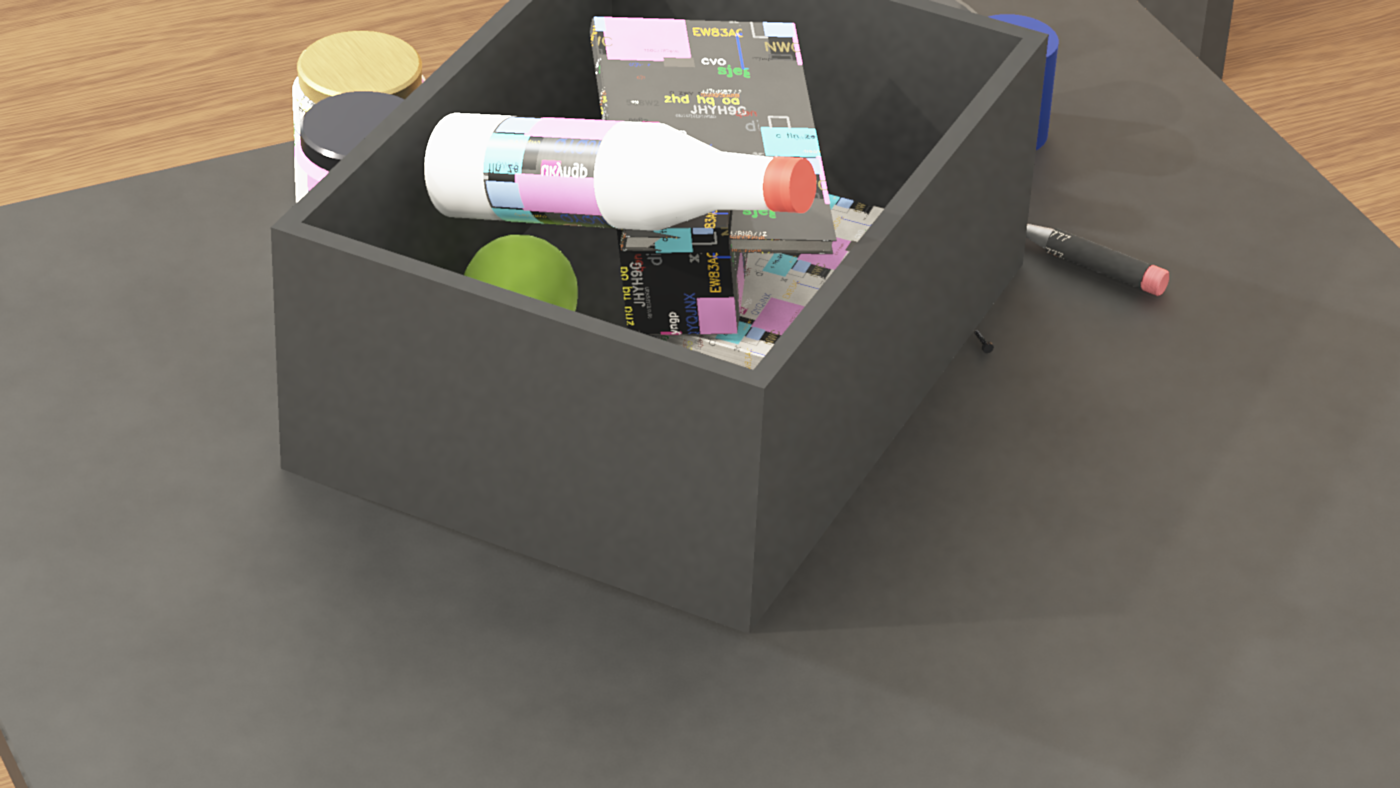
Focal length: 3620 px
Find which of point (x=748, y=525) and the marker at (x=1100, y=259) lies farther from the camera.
the marker at (x=1100, y=259)
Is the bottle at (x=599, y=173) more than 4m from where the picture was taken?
no
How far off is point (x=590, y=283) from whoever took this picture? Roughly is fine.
2.2m
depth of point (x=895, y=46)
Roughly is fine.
2.2m
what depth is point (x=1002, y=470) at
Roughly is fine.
2.1m
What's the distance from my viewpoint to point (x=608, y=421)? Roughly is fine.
1.9m
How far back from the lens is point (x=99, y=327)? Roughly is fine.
2.2m
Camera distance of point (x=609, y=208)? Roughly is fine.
2.0m
